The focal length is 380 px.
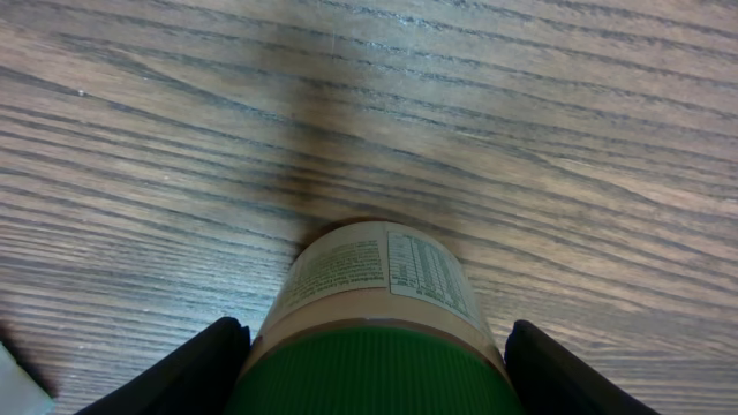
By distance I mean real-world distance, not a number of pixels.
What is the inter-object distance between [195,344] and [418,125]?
0.091m

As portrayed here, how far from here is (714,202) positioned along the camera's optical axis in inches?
5.91

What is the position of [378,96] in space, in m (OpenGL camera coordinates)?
(0.003, 0.036, -0.122)

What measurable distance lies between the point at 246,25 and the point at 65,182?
0.076m

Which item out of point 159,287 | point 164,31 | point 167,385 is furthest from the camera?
point 159,287

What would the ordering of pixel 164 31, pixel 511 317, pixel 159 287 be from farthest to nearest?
1. pixel 511 317
2. pixel 159 287
3. pixel 164 31

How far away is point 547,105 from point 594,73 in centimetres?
1.9

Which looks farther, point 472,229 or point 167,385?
point 472,229

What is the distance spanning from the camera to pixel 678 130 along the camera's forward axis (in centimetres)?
13.9

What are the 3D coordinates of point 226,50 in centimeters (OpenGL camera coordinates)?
(-4.3, 4.8, -11.2)

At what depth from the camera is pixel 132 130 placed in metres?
0.116

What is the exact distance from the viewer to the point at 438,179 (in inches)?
5.24

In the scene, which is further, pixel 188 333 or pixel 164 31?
pixel 188 333

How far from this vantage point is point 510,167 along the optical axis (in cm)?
13.5

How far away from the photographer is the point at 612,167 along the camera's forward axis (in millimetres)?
140

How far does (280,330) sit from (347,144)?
67 millimetres

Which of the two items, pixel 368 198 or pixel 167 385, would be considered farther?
pixel 368 198

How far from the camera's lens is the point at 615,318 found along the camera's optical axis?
0.533 ft

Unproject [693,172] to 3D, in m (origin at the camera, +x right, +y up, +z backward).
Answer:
(0.126, 0.014, -0.145)

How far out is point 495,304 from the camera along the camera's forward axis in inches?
6.01

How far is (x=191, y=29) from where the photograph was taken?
10.9 centimetres

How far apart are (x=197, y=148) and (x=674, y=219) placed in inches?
7.19

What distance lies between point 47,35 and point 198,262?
0.080 m
